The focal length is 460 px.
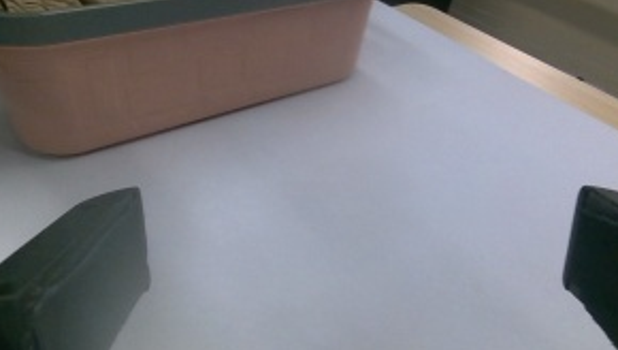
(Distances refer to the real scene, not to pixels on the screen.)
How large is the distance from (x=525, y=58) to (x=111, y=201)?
0.50 meters

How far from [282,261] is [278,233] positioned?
0.02m

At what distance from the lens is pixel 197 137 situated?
29.9 cm

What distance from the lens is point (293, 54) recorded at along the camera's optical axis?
318mm

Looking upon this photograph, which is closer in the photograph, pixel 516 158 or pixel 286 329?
pixel 286 329

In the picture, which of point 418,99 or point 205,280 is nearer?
point 205,280

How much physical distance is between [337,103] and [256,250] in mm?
153

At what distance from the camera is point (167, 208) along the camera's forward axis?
25.1 centimetres

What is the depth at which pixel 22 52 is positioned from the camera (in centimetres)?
21.7

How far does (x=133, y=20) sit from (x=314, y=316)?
0.557 ft

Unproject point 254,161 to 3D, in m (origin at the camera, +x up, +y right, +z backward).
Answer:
(0.009, -0.034, -0.288)

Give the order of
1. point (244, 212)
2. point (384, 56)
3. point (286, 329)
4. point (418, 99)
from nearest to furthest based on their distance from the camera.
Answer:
1. point (286, 329)
2. point (244, 212)
3. point (418, 99)
4. point (384, 56)

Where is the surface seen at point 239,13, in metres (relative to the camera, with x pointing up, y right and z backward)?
(0.093, -0.040, -0.267)

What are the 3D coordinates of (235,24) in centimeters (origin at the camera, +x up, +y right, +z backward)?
(8.9, -4.3, -27.4)

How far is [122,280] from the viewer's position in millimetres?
77

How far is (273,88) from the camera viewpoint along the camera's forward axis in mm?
329

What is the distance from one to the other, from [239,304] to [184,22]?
150 millimetres

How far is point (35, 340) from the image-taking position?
57 millimetres

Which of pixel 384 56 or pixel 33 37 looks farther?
pixel 384 56

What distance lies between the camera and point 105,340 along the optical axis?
0.07m

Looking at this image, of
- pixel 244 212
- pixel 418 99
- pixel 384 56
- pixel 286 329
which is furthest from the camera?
pixel 384 56

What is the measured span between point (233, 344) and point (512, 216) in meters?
0.18

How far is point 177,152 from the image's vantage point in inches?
11.29
